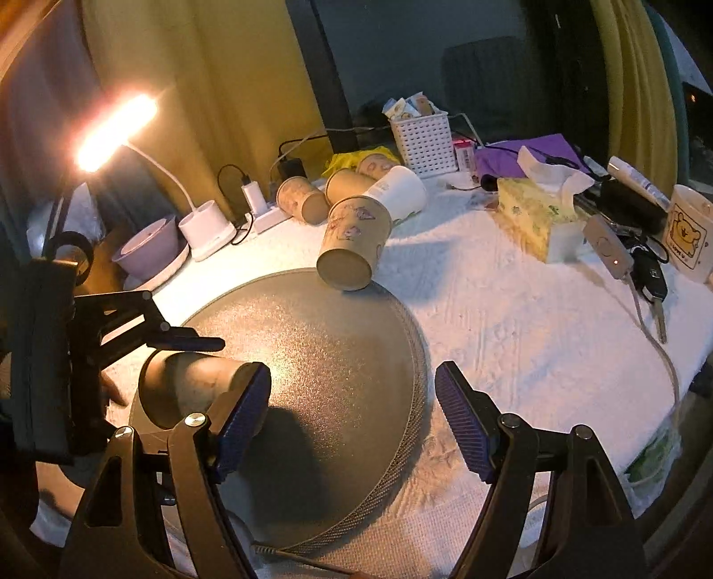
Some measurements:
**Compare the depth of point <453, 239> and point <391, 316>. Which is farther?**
point <453, 239>

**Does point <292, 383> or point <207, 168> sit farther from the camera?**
point <207, 168>

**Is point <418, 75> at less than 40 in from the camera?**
yep

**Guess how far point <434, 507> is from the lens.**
4.4 in

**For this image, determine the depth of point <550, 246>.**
8.2 in

